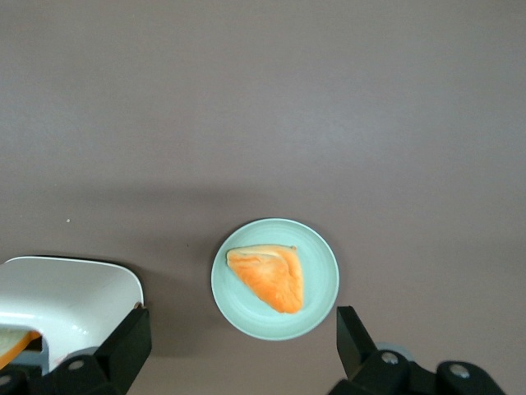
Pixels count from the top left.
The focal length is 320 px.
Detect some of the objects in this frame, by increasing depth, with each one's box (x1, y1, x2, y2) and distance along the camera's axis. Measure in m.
- triangular bread pastry: [227, 244, 303, 314], 0.472 m
- light green plate: [211, 218, 339, 341], 0.521 m

